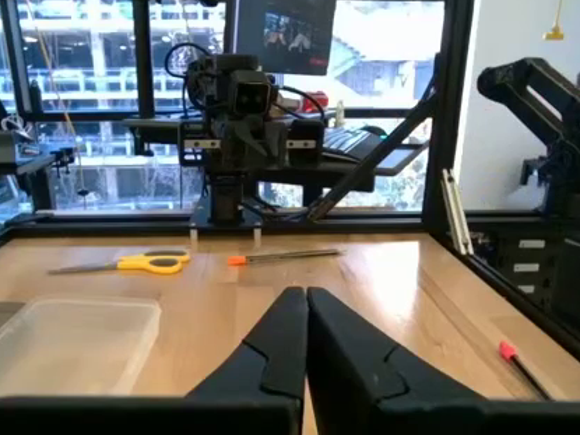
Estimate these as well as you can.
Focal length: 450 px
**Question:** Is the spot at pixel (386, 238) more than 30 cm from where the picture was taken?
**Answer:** Yes.

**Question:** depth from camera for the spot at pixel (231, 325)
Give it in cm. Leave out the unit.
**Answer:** 49.0

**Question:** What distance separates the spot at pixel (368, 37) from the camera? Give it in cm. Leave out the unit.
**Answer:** 310.4

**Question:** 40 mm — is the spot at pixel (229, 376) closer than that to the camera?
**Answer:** No.

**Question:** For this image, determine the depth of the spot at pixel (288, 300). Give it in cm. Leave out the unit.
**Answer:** 9.4

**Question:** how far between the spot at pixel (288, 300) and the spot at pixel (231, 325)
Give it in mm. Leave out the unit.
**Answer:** 414

